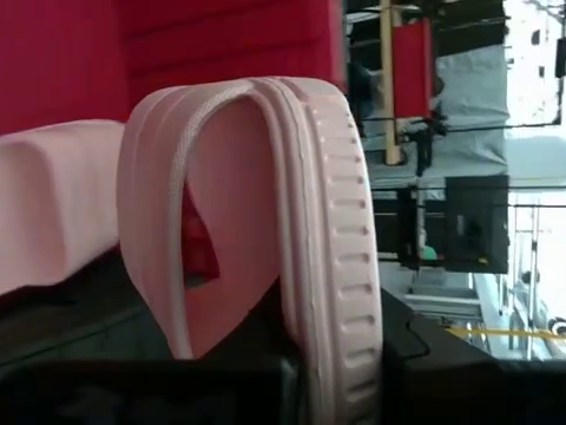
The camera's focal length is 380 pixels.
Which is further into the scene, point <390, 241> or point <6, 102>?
Point <390, 241>.
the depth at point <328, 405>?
Approximately 6.4 cm.
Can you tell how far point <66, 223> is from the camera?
Approximately 24.0 cm.
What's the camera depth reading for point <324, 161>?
Approximately 7.9 cm.
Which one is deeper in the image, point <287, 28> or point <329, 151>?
Point <287, 28>.
